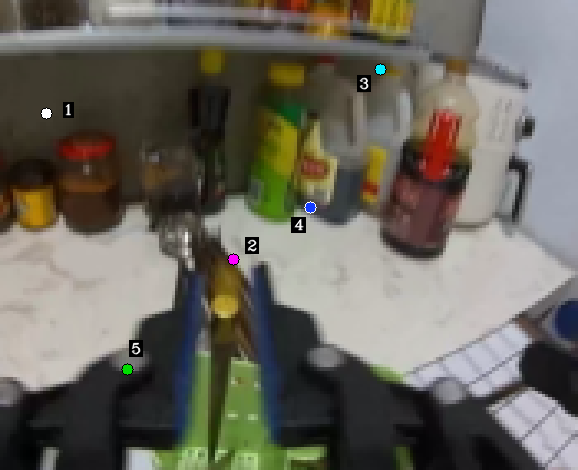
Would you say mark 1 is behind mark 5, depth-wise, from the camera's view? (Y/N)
Y
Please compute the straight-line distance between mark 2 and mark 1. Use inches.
around 13.5 inches
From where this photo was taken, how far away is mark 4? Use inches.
around 26.6 inches
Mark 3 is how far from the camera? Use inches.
around 25.0 inches
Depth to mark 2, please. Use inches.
around 21.3 inches
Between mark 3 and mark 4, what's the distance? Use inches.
around 10.4 inches
